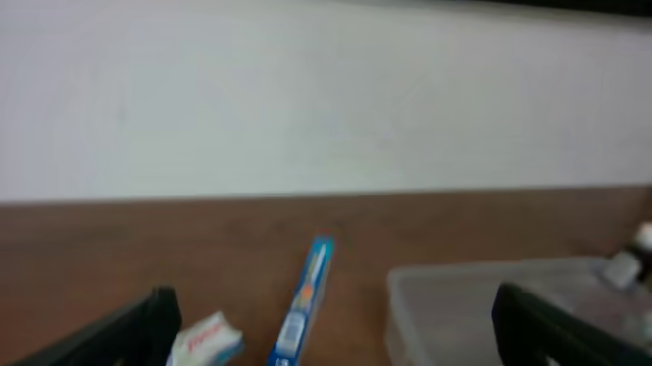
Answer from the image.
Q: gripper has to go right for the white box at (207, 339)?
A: Nope.
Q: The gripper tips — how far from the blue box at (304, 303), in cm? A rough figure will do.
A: Around 25 cm.
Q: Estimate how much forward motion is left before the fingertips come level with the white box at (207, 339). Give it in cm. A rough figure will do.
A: Around 18 cm.
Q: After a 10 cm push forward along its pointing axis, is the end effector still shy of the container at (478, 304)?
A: Yep.
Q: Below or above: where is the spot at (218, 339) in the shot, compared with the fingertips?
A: Below.
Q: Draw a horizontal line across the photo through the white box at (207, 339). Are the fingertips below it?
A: Nope.
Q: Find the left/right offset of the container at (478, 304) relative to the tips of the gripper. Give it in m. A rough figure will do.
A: 0.21 m to the right.
